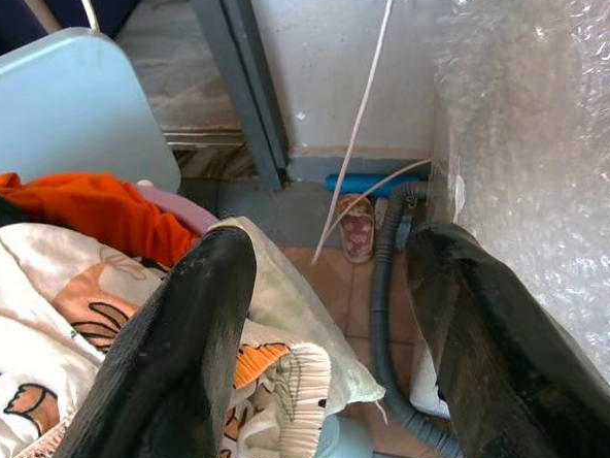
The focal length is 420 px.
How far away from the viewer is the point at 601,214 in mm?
141

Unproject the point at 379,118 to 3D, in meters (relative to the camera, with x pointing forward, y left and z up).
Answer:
(0.843, -0.153, 0.227)

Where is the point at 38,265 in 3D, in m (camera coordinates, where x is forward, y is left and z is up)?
(0.187, 0.120, -0.017)

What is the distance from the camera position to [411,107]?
0.806 m

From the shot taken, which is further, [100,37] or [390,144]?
[390,144]

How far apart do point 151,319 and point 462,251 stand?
57 millimetres

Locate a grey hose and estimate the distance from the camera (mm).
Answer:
(384, 328), 809 mm

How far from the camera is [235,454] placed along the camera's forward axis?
0.587 ft

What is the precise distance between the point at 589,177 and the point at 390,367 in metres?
0.695

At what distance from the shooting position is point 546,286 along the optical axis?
0.582ft

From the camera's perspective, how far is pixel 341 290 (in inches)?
34.09

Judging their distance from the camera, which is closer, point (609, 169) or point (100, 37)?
point (609, 169)

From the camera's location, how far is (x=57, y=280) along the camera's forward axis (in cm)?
18.4

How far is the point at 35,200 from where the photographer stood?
10.06 inches

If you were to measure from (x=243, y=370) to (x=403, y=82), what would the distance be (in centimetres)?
70.6

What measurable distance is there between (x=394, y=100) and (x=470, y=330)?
0.796m

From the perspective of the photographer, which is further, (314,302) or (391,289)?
(391,289)

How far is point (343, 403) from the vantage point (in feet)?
0.786
